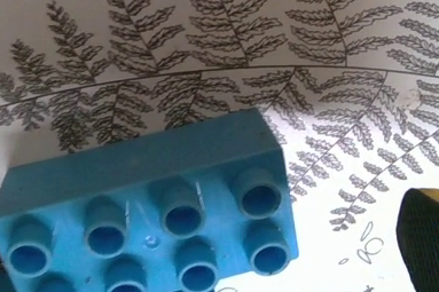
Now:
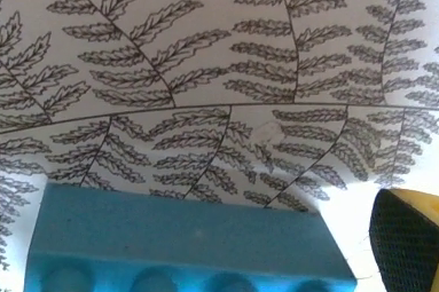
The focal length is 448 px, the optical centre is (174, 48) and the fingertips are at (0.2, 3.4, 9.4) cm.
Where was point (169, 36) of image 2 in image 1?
[357, 5]
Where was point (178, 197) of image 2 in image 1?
[326, 147]
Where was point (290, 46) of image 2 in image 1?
out of view
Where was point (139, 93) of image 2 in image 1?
[322, 50]
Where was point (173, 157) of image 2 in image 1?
[333, 110]
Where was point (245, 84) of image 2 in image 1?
[403, 54]
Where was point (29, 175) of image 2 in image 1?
[215, 111]
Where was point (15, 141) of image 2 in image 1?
[214, 79]
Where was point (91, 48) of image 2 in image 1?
[297, 7]
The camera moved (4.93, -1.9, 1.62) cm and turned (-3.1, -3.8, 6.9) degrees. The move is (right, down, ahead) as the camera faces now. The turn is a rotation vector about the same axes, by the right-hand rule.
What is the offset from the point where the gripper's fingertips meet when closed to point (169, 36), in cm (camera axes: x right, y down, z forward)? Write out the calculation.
Same point in image 1: (357, 5)
Lens distortion: small
With the camera's turn undone = (357, 5) rotated by (3.1, 3.8, -6.9) degrees = (386, -46)
Shift in x = 386 - 169 = 217 px
Pixels from centre = 386 - 174 = 212 px
Depth = (focal length · move right - pixels from centre · move ahead) / shift = (448 · 4.93 - 212 · 1.62) / 217 = (2208.64 - 343.44) / 217 = 1865.2 / 217 = 8.6 cm
Right of the camera = (x - centre x) · depth / focal length = (169 - 174) · 8.6 / 448 = -0.1 cm
Down from the camera = (y - centre y) · depth / focal length = (36 - 48) · 8.6 / 448 = -0.2 cm
Offset = (right, down, depth) - fingertips = (-0.1, -0.2, 8.6) - (0.2, 3.4, 9.4) = (-0.3, -3.6, -0.8) cm
Would closing now pinch that exact spot? no
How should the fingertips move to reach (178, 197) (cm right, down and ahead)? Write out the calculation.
Same point in image 1: (326, 147)
Lens distortion: small
With the camera's turn undone = (326, 147) rotated by (3.1, 3.8, -6.9) degrees = (368, 103)
Shift in x = 368 - 178 = 190 px
Pixels from centre = 368 - 174 = 194 px
Depth = (focal length · move right - pixels from centre · move ahead) / shift = (448 · 4.93 - 194 · 1.62) / 190 = (2208.64 - 314.28) / 190 = 1894.36 / 190 = 10.0 cm
Right of the camera = (x - centre x) · depth / focal length = (178 - 174) · 10.0 / 448 = 0.1 cm
Down from the camera = (y - centre y) · depth / focal length = (197 - 48) · 10.0 / 448 = 3.3 cm
Offset = (right, down, depth) - fingertips = (0.1, 3.3, 10.0) - (0.2, 3.4, 9.4) = (-0.1, -0.1, 0.6) cm
Would closing now pinch that exact spot? maybe
